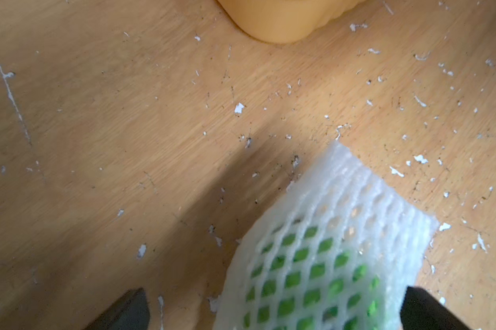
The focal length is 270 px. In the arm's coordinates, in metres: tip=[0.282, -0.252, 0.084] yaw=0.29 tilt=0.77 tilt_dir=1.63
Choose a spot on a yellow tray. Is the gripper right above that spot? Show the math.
Yellow tray: at (272, 10)
Spot straight below the gripper: (244, 272)
Error right in the image ~ 0.007 m
Error up in the image ~ 0.140 m
Image right, in the arm's axes = (cos(yaw), sin(yaw)) = (cos(0.29), sin(0.29)) = (0.958, 0.286)
Image up, in the arm's axes = (-sin(yaw), cos(yaw)) = (-0.286, 0.958)
Move = error right * image right + error up * image up = 0.007 * (0.958, 0.286) + 0.140 * (-0.286, 0.958) = (-0.033, 0.136) m
New position = tip + move = (0.282, -0.252) + (-0.033, 0.136) = (0.249, -0.116) m
Distance to move = sqrt((-0.033)**2 + 0.136**2) = 0.140 m
Lined up (within 0.02 m)? 0.140 >= 0.02, so no
